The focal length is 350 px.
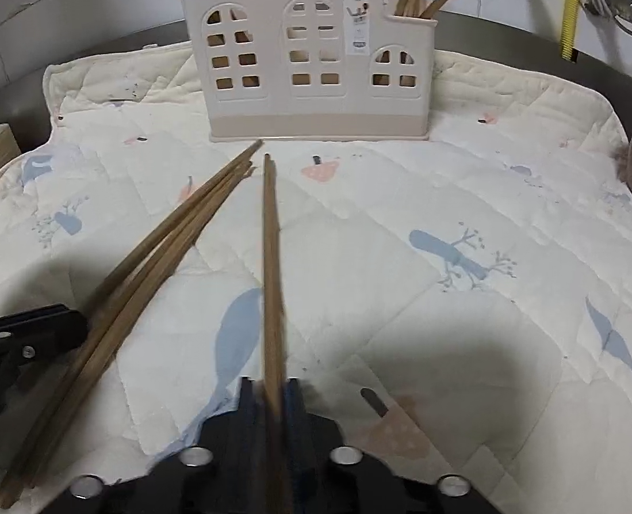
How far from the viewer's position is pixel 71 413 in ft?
0.356

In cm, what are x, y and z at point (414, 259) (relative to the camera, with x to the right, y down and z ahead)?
(5.0, 0.1, 17.4)

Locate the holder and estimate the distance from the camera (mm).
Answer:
(311, 65), 241 mm

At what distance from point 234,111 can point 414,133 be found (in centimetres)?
15.0

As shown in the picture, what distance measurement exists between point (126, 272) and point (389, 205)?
0.154 meters

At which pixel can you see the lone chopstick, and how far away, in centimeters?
[269,266], 16.7 centimeters

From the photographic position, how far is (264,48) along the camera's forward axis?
9.13 inches

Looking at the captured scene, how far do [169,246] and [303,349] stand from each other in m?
0.098

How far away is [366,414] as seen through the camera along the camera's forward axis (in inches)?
4.53

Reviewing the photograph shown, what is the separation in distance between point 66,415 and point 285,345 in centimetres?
9.8

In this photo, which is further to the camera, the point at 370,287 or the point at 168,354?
the point at 370,287

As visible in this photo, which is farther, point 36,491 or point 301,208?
point 301,208

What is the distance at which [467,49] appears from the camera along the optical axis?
324 millimetres

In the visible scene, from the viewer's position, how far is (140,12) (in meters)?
0.317

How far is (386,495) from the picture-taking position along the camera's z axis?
0.199ft

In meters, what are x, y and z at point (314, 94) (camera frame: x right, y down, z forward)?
(0.003, -0.127, 0.257)

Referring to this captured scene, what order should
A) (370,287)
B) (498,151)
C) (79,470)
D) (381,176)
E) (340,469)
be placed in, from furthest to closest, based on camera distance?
(498,151), (381,176), (370,287), (79,470), (340,469)

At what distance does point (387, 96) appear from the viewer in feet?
0.848

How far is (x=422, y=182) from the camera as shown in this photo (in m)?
0.229
